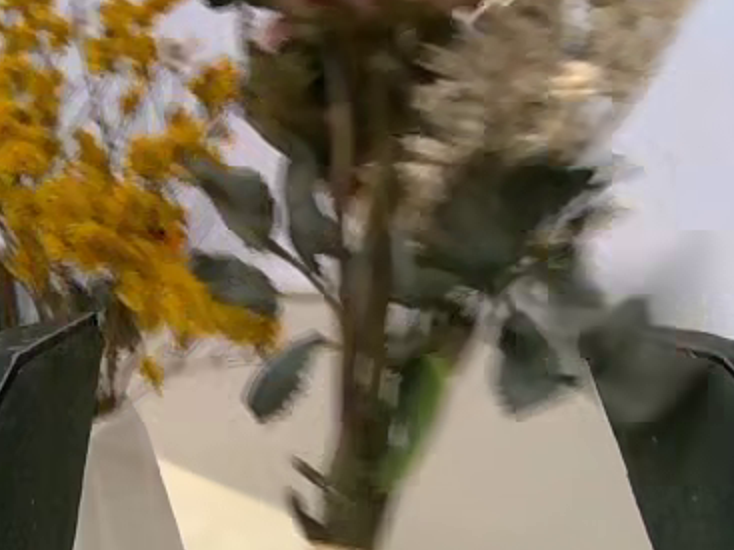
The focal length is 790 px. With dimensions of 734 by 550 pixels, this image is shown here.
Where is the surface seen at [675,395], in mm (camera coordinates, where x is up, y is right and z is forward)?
(-13, 33, 88)

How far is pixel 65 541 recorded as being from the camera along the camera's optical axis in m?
0.084

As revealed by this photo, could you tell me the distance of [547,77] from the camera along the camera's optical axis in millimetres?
134

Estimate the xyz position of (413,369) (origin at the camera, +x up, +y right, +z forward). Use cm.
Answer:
(-2.1, 1.0, 17.9)

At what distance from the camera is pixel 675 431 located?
8.9cm

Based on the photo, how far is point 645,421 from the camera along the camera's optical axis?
0.093 metres

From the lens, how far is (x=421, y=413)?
0.185m

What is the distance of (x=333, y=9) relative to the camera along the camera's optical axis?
13.9 centimetres

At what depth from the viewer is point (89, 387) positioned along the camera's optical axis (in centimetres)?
9.6

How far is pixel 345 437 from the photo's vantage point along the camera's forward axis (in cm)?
19.2

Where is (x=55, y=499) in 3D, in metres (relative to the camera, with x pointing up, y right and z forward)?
(-0.024, -0.033, 0.080)

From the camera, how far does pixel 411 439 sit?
19.0 cm

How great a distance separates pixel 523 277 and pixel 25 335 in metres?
0.097

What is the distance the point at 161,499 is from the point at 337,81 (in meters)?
0.185
